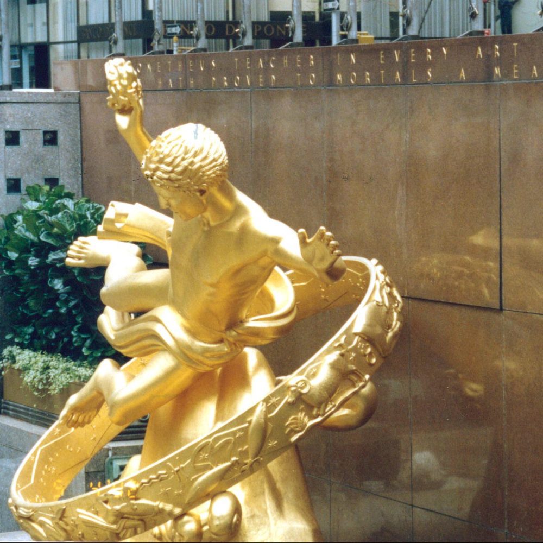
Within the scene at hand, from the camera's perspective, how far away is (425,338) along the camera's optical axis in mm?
8586

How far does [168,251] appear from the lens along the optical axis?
22.3 ft

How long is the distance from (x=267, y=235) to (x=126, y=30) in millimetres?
9107

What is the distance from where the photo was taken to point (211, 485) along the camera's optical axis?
6266 mm

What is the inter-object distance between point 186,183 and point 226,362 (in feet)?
3.56

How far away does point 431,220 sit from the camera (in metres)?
8.46

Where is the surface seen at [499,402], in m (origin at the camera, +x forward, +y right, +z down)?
(8.17, 1.44, 0.82)

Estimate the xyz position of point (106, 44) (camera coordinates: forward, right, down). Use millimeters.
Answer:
(15141, -1919, -2647)

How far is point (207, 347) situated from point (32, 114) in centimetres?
582

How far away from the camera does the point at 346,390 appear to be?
6.50 m

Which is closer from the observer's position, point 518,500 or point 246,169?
point 518,500

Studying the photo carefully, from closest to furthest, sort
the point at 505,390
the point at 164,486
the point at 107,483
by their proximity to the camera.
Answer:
1. the point at 164,486
2. the point at 505,390
3. the point at 107,483

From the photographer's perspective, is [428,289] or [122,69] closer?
[122,69]

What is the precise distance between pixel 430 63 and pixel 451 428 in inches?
93.7

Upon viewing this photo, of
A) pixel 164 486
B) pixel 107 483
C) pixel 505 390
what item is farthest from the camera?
pixel 107 483

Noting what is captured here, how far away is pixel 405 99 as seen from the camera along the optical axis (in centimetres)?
857

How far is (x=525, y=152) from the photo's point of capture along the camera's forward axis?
7840 millimetres

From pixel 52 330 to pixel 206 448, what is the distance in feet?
16.4

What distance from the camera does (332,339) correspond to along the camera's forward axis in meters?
6.41

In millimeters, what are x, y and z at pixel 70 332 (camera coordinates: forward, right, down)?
(10977, -1699, 516)

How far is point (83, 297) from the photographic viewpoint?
10.9 metres

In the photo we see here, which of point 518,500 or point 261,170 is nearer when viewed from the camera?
point 518,500

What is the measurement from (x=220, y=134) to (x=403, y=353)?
2565 millimetres
